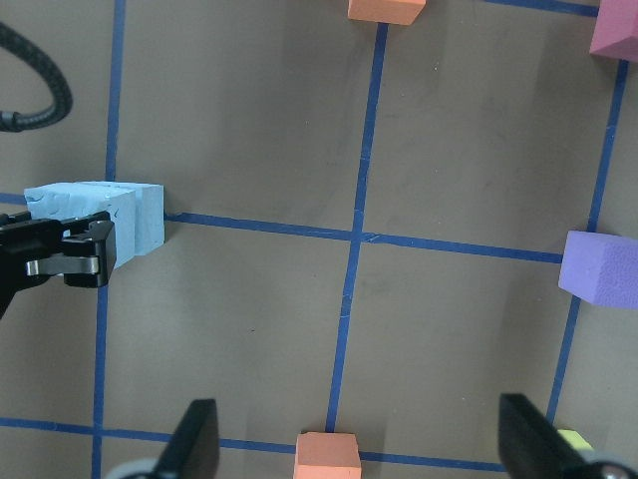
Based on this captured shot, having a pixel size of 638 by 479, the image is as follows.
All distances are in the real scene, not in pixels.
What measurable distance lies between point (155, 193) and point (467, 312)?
331 millimetres

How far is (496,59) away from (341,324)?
300mm

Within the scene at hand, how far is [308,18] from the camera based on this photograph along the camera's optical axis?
1.411ft

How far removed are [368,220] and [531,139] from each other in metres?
0.177

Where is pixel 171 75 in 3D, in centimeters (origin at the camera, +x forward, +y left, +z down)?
(43.6, 14.0, -15.4)

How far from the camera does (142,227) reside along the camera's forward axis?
0.402 m

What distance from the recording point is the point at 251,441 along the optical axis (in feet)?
1.633

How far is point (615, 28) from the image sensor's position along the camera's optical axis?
40.6cm

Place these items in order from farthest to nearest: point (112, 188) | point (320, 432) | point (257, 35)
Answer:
point (320, 432)
point (257, 35)
point (112, 188)

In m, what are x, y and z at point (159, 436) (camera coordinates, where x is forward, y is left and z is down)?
(0.495, 0.173, 0.210)

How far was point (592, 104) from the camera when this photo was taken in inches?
17.68

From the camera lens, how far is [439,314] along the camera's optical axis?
0.480 meters

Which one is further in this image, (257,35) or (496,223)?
(496,223)

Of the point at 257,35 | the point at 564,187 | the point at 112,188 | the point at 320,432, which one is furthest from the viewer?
the point at 320,432

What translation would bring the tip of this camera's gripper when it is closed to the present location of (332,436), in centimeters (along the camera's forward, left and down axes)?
(33.0, 0.0, 15.1)

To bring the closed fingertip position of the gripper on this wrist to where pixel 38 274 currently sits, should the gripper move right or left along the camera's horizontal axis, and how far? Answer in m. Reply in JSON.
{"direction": "left", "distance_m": 0.180}

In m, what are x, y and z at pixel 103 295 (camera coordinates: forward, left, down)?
(0.468, 0.220, 0.057)

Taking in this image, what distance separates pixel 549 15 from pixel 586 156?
0.455 ft

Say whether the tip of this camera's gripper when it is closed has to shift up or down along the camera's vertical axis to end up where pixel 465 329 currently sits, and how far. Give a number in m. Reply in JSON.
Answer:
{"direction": "down", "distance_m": 0.036}

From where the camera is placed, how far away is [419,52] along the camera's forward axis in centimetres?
43.7

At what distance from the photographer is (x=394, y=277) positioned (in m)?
0.472

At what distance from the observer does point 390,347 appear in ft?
1.589

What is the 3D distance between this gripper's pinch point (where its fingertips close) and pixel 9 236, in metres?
0.226

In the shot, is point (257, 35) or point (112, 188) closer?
point (112, 188)

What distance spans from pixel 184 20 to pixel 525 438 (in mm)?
436

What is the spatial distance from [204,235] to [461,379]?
1.006ft

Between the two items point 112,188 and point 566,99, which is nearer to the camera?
point 112,188
